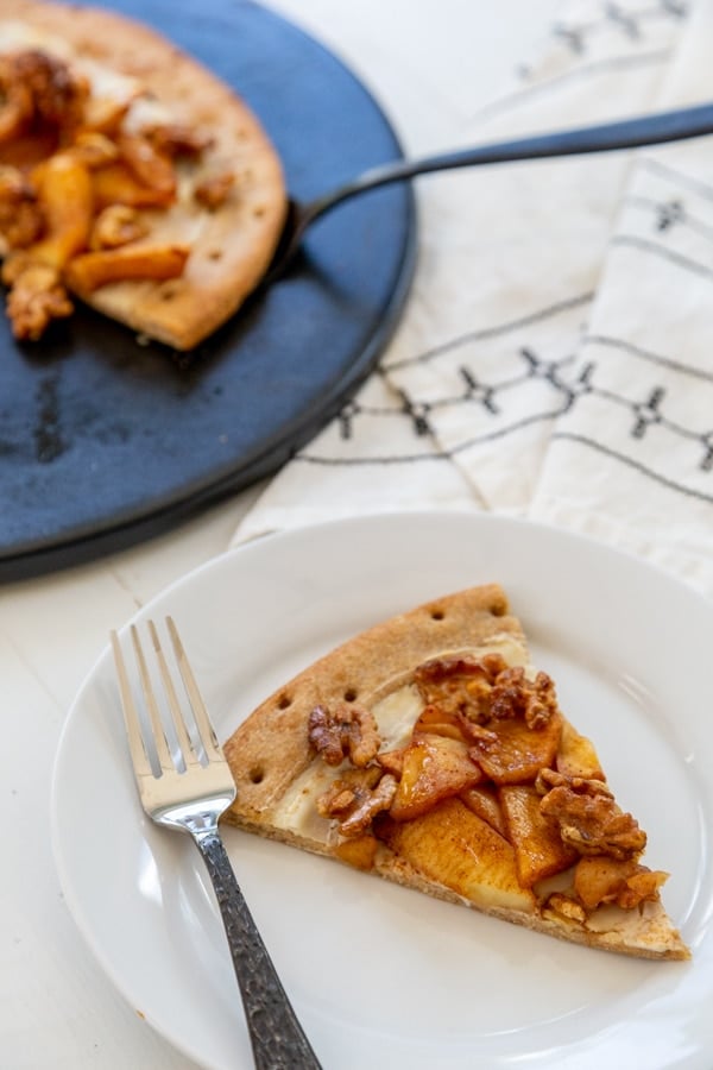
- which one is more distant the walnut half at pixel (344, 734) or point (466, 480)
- point (466, 480)
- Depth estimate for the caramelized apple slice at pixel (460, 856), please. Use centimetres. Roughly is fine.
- 47 cm
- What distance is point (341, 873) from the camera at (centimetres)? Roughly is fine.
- 48 cm
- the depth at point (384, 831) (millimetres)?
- 481 mm
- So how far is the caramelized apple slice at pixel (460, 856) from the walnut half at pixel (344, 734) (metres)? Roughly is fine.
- 0.05 m
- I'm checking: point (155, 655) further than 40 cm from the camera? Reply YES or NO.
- YES
